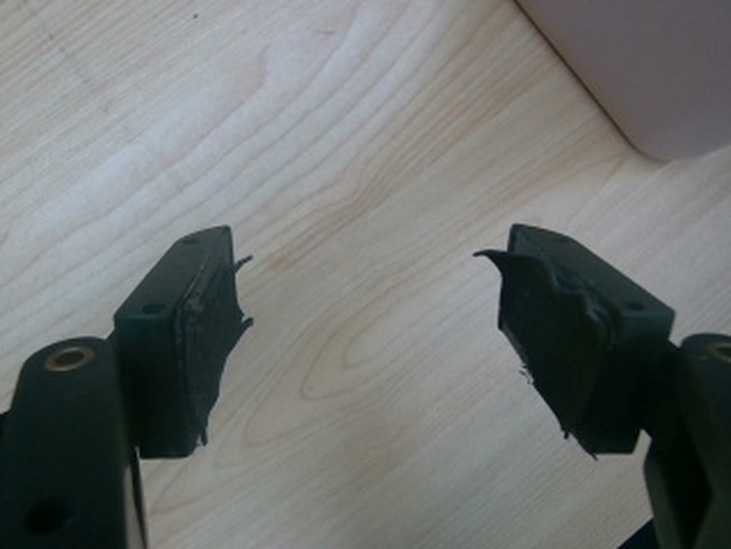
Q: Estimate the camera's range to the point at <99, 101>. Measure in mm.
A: 204 mm
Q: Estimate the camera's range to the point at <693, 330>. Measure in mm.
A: 221 mm
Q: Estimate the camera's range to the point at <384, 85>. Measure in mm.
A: 216 mm
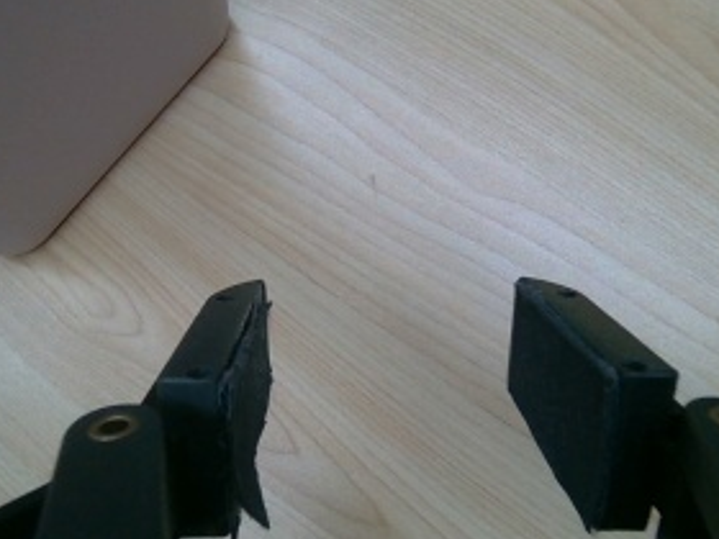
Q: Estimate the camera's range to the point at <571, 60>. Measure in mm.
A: 236 mm
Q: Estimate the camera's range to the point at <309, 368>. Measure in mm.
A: 208 mm
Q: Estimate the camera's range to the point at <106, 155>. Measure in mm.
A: 219 mm
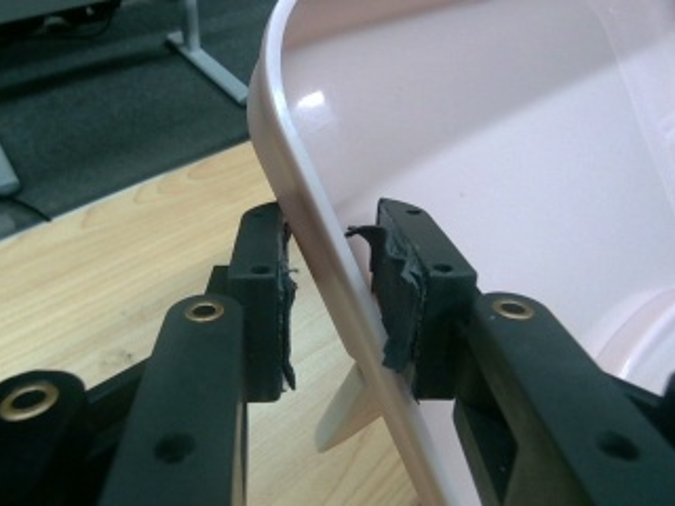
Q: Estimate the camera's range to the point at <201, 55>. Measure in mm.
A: 1589 mm
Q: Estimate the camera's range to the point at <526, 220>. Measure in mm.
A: 163 mm
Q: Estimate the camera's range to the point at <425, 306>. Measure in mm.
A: 78 mm
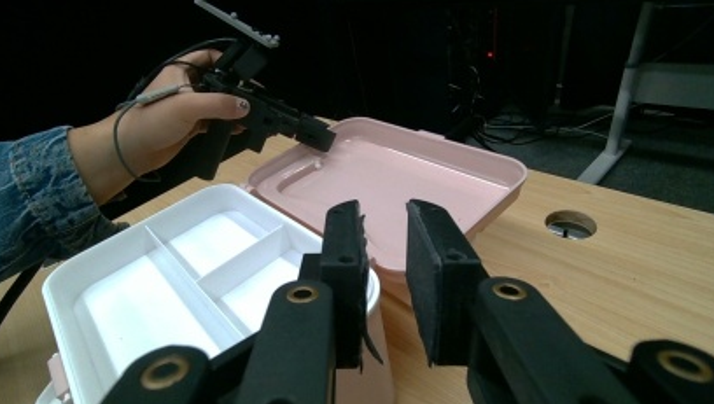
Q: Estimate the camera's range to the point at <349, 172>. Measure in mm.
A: 396 mm
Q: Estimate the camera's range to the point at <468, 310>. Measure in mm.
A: 76 mm
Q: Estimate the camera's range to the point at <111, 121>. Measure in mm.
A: 320 mm
